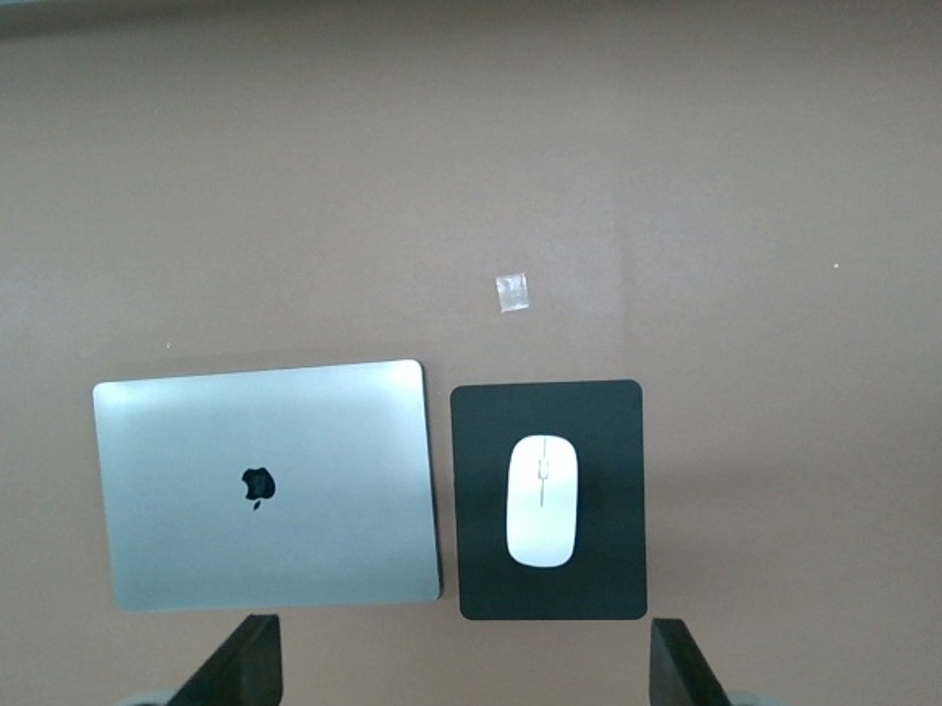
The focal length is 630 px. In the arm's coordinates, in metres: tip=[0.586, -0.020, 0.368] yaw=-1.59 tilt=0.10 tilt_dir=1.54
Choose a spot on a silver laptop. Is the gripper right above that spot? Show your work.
Silver laptop: pixel (263, 489)
Going straight down, the gripper lands at: (539, 430)
Error right in the picture ≈ -0.244 m
Error up in the picture ≈ -0.051 m
Picture right, in the arm's axes = (cos(yaw), sin(yaw)) = (cos(-1.59), sin(-1.59)) = (-0.019, -1.000)
Picture up, in the arm's axes = (-sin(yaw), cos(yaw)) = (1.000, -0.019)
Move = error right * picture right + error up * picture up = -0.244 * (-0.019, -1.000) + (-0.051) * (1.000, -0.019) = (-0.046, 0.245) m
New position = tip + move = (0.586, -0.020) + (-0.046, 0.245) = (0.540, 0.225) m
Length of the move = sqrt((-0.046)^2 + 0.245^2) = 0.249 m
Lined up (within 0.02 m)? 0.249 >= 0.02, so no
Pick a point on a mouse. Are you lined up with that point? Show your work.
Mouse: pixel (543, 462)
Going straight down, the gripper lands at: (539, 430)
Error right in the picture ≈ 0.002 m
Error up in the picture ≈ -0.024 m
Picture right, in the arm's axes = (cos(yaw), sin(yaw)) = (cos(-1.59), sin(-1.59)) = (-0.019, -1.000)
Picture up, in the arm's axes = (-sin(yaw), cos(yaw)) = (1.000, -0.019)
Move = error right * picture right + error up * picture up = 0.002 * (-0.019, -1.000) + (-0.024) * (1.000, -0.019) = (-0.024, -0.002) m
New position = tip + move = (0.586, -0.020) + (-0.024, -0.002) = (0.562, -0.022) m
Length of the move = sqrt((-0.024)^2 + (-0.002)^2) = 0.024 m
Lined up (within 0.02 m)? 0.024 >= 0.02, so no
